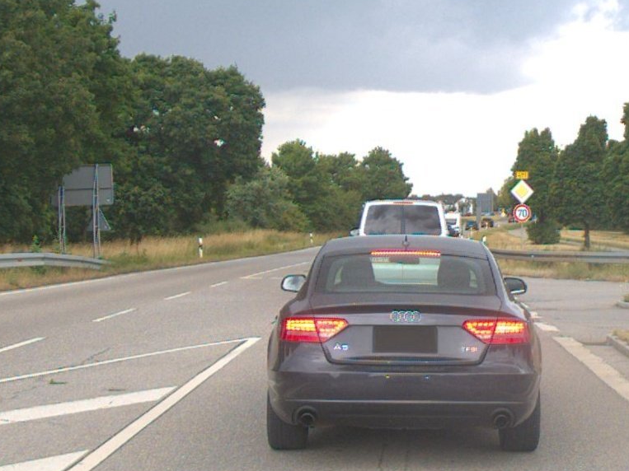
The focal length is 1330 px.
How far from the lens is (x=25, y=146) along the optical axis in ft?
125

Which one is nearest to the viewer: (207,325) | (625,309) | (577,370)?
(577,370)

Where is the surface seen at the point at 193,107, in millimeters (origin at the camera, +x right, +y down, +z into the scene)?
(-6324, -6423, 70778)

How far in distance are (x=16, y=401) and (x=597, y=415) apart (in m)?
4.83

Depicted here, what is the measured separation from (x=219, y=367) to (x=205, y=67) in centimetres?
6021

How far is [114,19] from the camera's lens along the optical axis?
2113 inches

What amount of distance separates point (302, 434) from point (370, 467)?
0.53 metres

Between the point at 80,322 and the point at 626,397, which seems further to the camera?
the point at 80,322

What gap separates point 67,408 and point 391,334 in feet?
12.7

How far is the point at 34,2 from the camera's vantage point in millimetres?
38269

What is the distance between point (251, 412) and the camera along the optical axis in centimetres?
1091

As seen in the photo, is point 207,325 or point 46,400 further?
point 207,325

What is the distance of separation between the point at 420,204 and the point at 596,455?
16.1 m

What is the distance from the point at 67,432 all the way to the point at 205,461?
1645 mm

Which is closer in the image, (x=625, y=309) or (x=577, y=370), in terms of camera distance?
(x=577, y=370)

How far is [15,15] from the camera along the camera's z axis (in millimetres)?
38074

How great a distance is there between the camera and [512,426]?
26.4ft

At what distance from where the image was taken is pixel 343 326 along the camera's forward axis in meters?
8.13

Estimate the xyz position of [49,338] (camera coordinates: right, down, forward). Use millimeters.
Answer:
(-3478, 1288, 17979)

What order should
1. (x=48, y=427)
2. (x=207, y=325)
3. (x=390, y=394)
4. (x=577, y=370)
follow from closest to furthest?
(x=390, y=394) < (x=48, y=427) < (x=577, y=370) < (x=207, y=325)

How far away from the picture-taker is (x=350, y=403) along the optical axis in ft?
26.1

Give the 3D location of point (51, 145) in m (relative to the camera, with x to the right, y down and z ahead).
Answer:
(-7.94, -2.62, 41.33)

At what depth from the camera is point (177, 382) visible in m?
12.8
